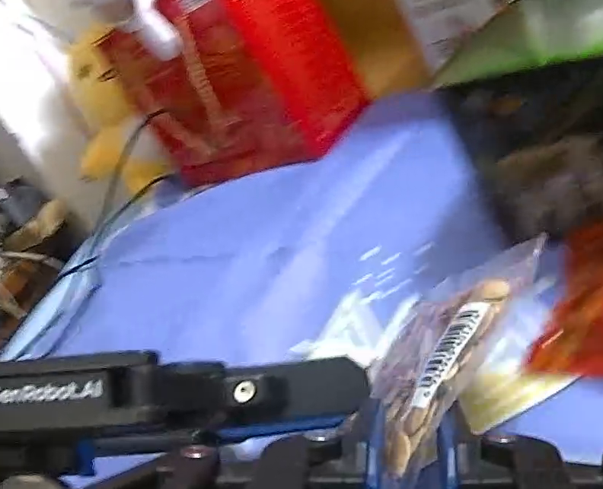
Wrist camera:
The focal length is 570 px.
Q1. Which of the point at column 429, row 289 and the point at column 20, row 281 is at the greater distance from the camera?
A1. The point at column 20, row 281.

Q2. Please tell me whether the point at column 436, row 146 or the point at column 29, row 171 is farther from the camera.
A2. The point at column 29, row 171.

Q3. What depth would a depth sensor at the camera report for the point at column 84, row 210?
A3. Approximately 83.9 centimeters.

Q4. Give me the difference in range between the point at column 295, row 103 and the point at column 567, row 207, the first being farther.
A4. Approximately 25.4 centimeters.

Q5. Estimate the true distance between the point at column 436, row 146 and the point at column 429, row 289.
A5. Approximately 14.6 centimeters.

